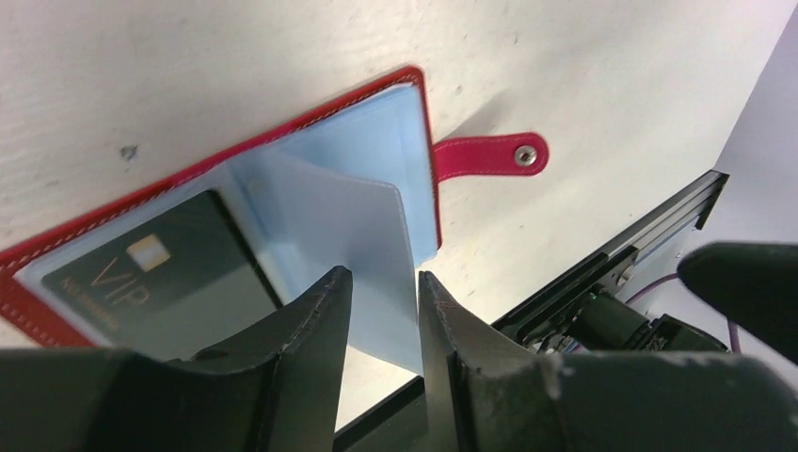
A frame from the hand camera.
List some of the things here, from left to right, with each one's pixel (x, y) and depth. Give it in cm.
- black VIP card: [195, 247], 14.0 cm
- red leather card holder: [521, 153], 18.6 cm

